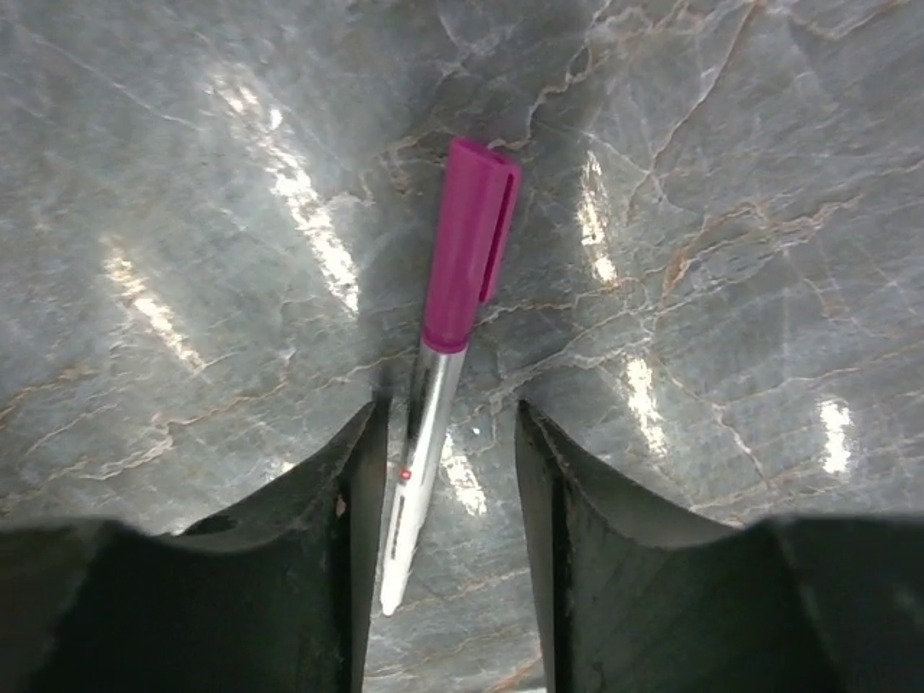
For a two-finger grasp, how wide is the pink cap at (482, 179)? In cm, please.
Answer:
That'd be about 1.4cm.
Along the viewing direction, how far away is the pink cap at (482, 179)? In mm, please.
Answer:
About 106mm from the camera.
